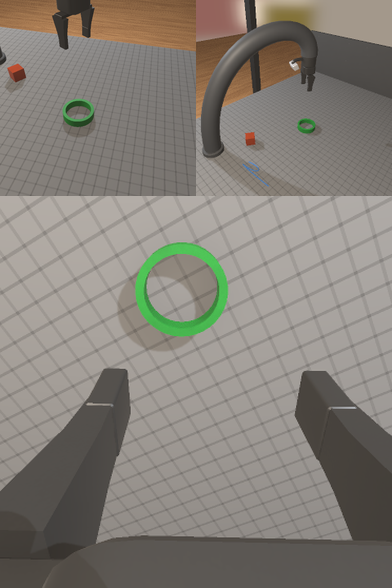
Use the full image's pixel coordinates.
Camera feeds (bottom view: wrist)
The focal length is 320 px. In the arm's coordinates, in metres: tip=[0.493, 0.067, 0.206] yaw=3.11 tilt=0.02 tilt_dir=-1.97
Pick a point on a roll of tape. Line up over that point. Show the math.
Roll of tape: at (170, 324)
Spot straight below the gripper: (196, 278)
Gap right in the image ≈ -0.028 m
Gap up in the image ≈ -0.046 m
Image right, in the arm's axes = (cos(yaw), sin(yaw)) = (cos(3.11), sin(3.11)) = (-1.000, 0.032)
Image up, in the arm's axes = (-sin(yaw), cos(yaw)) = (-0.032, -1.000)
Move = gap right × image right + gap up × image up = -0.028 × (-1.000, 0.032) + (-0.046) × (-0.032, -1.000) = (0.029, 0.045) m
New position = tip + move = (0.493, 0.067) + (0.029, 0.045) = (0.522, 0.112) m
Length of the move = √(0.029² + 0.045²) = 0.054 m
Lined up already (within 0.02 m)? 0.054 ≥ 0.02, so no
